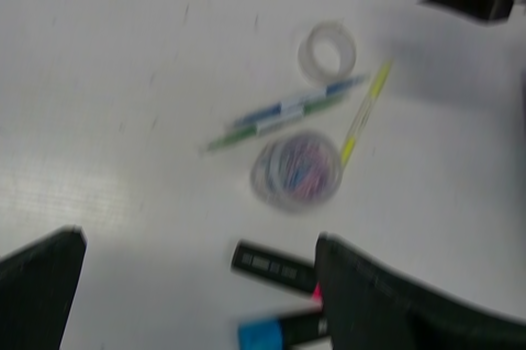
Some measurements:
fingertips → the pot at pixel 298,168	19.8 cm
